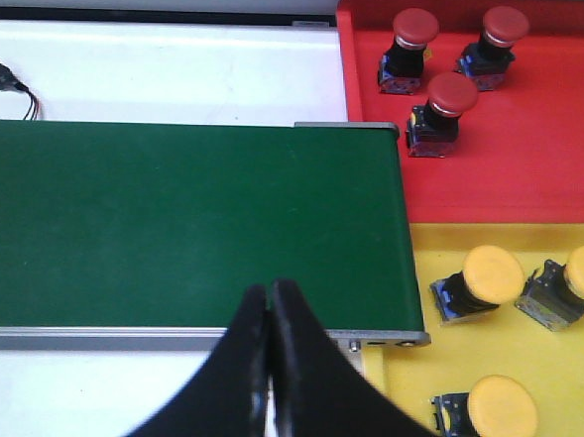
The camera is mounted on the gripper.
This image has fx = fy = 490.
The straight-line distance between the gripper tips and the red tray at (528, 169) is 389 millimetres.
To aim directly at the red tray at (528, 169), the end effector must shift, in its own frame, down.
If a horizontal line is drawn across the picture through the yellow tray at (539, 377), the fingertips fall above it.
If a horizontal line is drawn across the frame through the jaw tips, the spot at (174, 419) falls below it.
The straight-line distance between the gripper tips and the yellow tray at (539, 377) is 317 millimetres.
